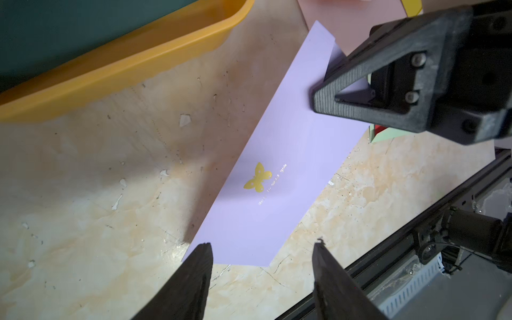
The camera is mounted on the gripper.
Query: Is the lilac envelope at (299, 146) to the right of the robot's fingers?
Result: yes
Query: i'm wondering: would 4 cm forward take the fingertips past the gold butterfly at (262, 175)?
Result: no
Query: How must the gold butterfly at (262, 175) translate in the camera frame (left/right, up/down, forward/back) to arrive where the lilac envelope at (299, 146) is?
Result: 3 cm to the right, 2 cm up, 0 cm back
